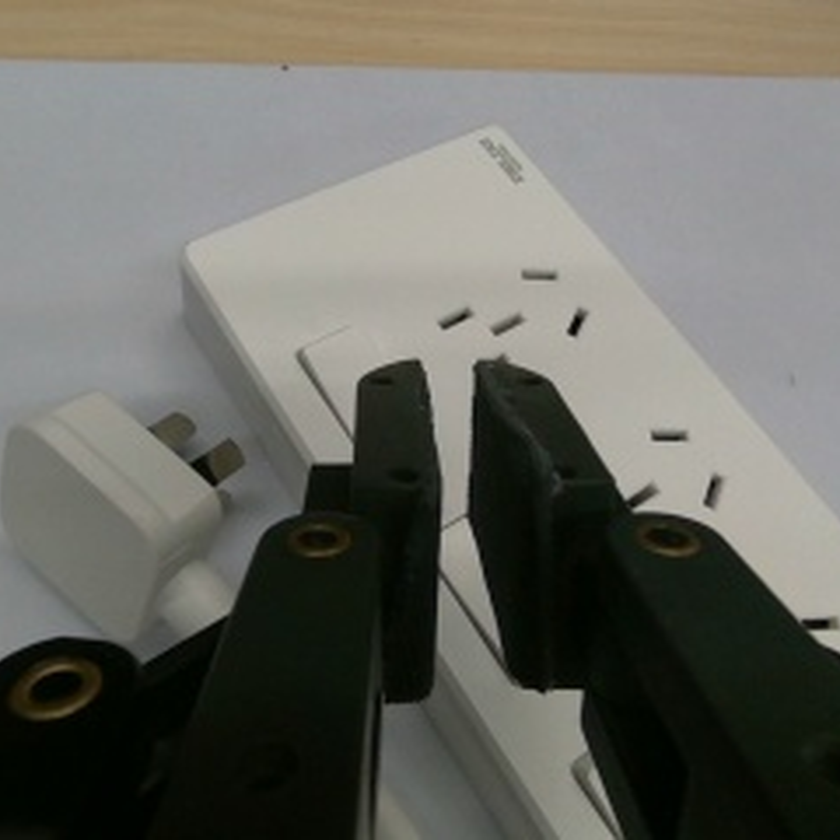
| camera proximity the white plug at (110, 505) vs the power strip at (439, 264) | white plug |
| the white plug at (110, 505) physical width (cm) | 3.7 |
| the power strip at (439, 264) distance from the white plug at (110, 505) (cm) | 8.4 |
